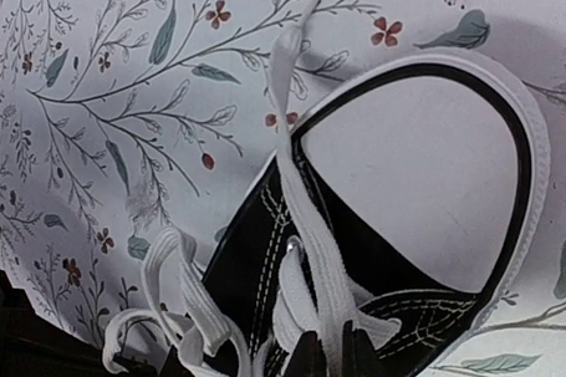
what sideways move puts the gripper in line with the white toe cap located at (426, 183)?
Measured sideways from the fingers, the position of the white toe cap located at (426, 183) is 2.7 centimetres right.
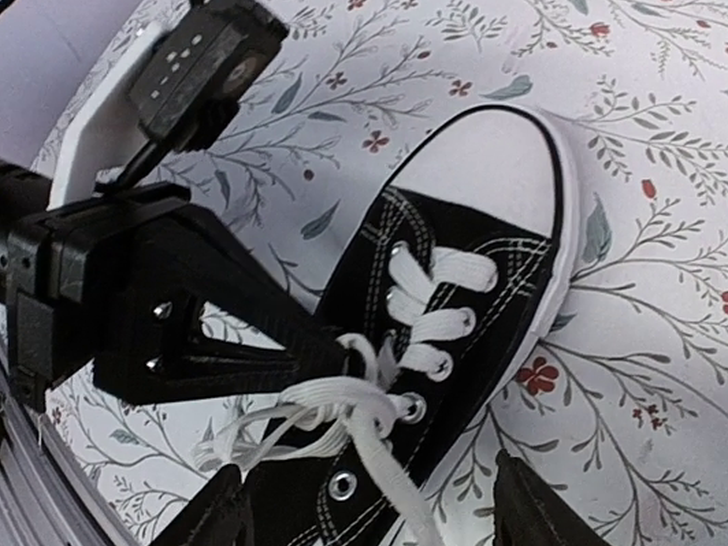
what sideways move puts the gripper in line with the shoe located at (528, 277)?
Measured sideways from the fingers, the position of the shoe located at (528, 277) is 5.4 centimetres right.
